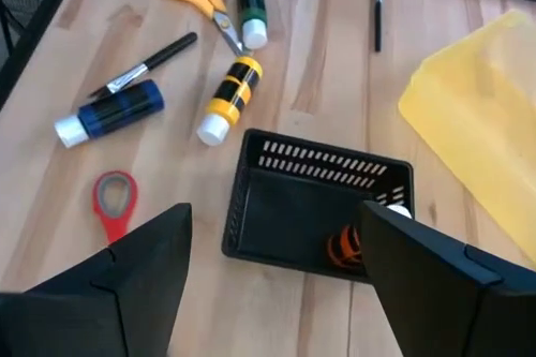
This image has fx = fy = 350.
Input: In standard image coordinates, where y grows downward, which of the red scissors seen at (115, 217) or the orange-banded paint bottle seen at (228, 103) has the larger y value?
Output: The red scissors
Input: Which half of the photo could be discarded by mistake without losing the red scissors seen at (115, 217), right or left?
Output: Right
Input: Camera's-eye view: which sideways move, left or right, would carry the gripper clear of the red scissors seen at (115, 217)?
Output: Right
